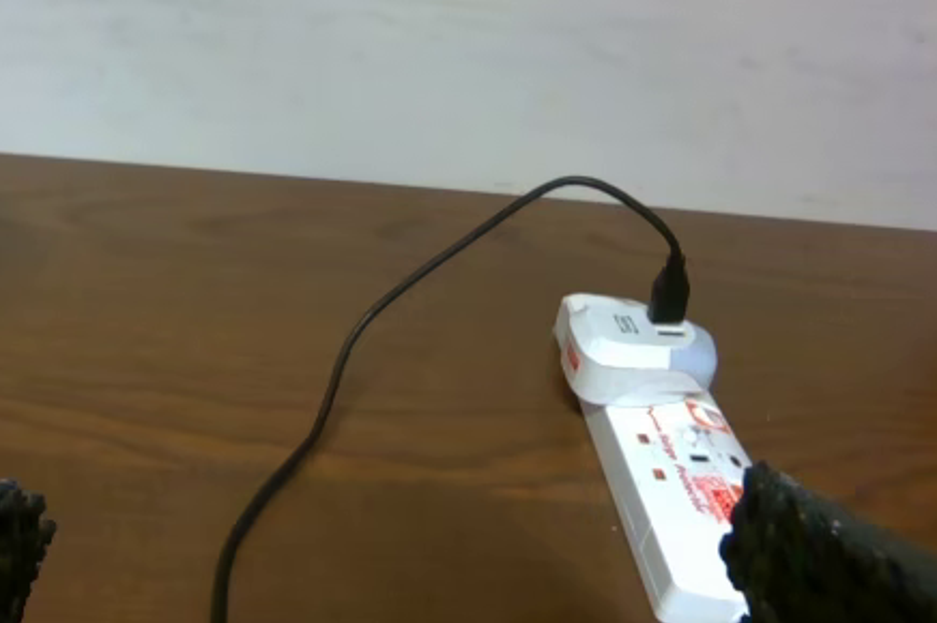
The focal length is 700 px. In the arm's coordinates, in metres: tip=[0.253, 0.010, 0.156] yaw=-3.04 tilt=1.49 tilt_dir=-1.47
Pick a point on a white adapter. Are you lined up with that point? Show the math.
White adapter: at (639, 366)
Where the gripper would land, going straight down: below the image
Offset right in the image ~ 0.131 m
Offset up in the image ~ 0.201 m
Image right, in the arm's axes = (cos(yaw), sin(yaw)) = (cos(-3.04), sin(-3.04)) = (-0.995, -0.101)
Image up, in the arm's axes = (-sin(yaw), cos(yaw)) = (0.101, -0.995)
Move = offset right * image right + offset up * image up = 0.131 * (-0.995, -0.101) + 0.201 * (0.101, -0.995) = (-0.110, -0.213) m
New position = tip + move = (0.253, 0.010) + (-0.110, -0.213) = (0.143, -0.203) m
Length of the move = sqrt((-0.110)**2 + (-0.213)**2) = 0.240 m
Lined up (within 0.02 m)? 0.240 >= 0.02, so no
